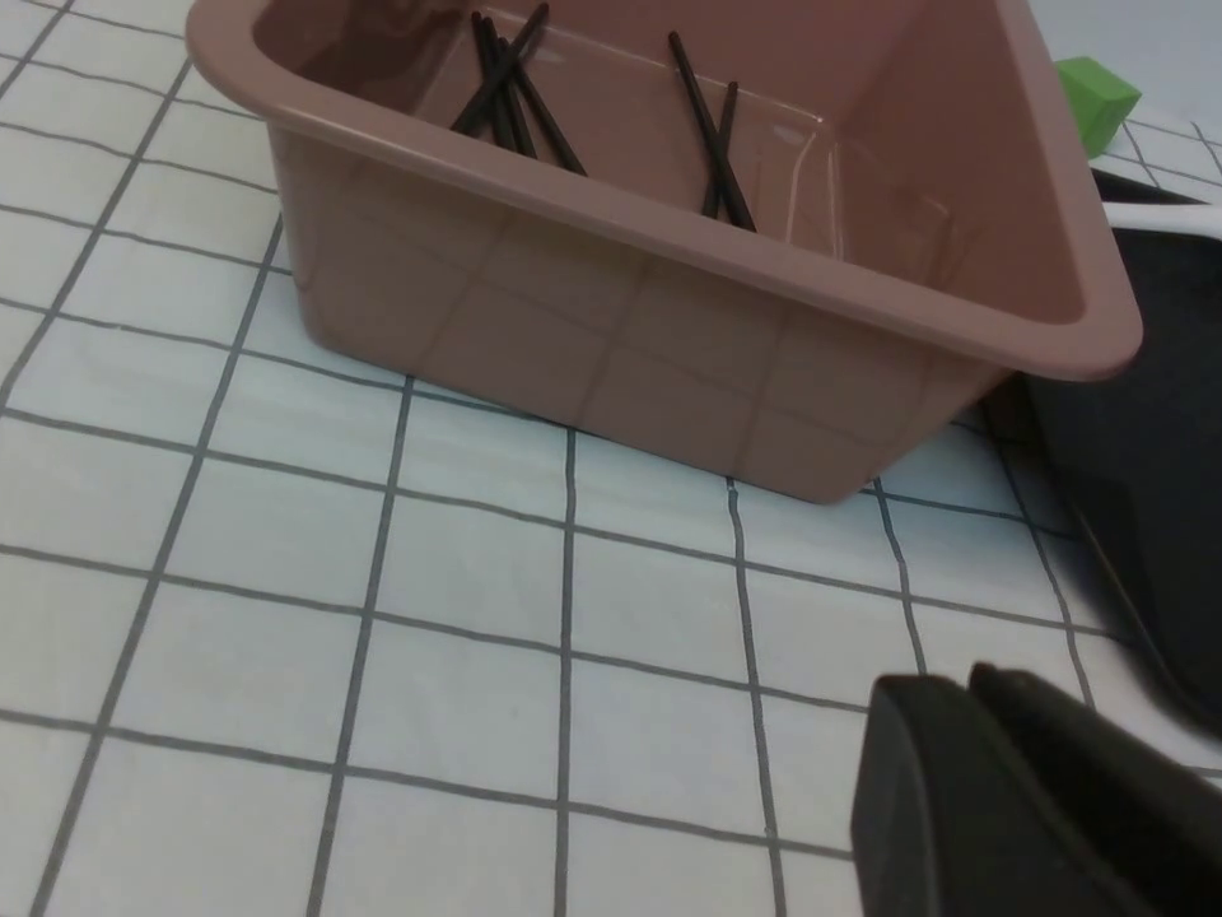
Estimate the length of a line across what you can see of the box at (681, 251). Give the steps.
Real size ≈ 20.9 cm
Edges: (290, 251), (1118, 251)
Size in the image = 1118 - 290 = 828 px
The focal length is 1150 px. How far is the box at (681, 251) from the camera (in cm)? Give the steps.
Distance from the camera = focal length × real size / size in the image = 1150 × 20.9 / 828 = 29.0 cm
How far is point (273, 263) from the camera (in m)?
0.345
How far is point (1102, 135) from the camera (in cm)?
55.1
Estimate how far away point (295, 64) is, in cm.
28.8
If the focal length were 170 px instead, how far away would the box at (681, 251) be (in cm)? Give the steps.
Distance from the camera = focal length × real size / size in the image = 170 × 20.9 / 828 = 4.3 cm
